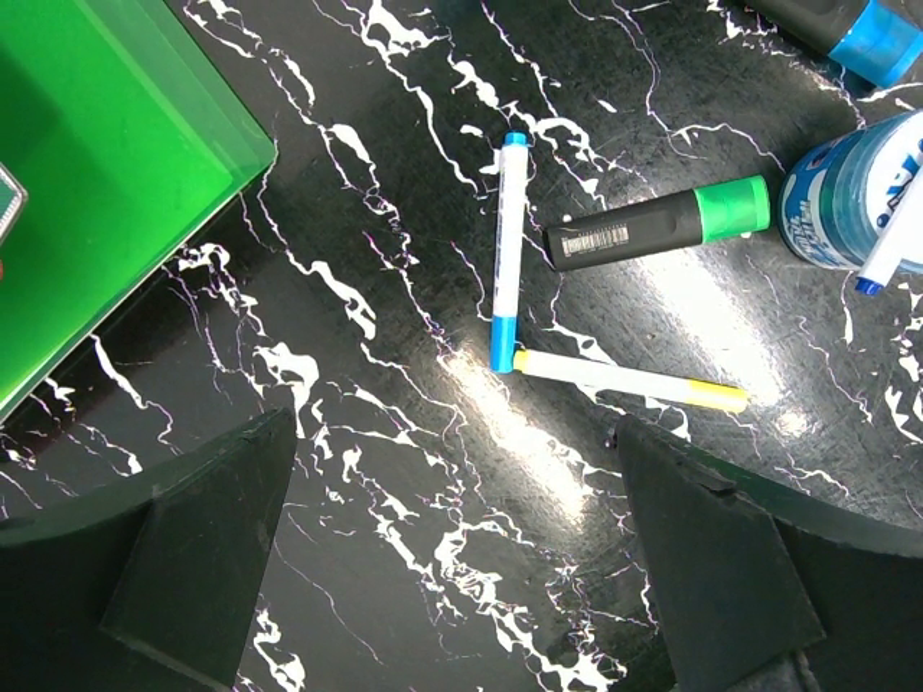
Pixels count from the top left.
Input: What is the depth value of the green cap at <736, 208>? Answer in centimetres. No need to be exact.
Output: 27 centimetres
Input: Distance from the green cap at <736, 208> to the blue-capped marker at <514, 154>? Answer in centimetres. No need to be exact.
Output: 11 centimetres
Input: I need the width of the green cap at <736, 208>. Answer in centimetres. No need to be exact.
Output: 3 centimetres
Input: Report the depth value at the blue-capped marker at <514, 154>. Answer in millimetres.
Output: 282 millimetres
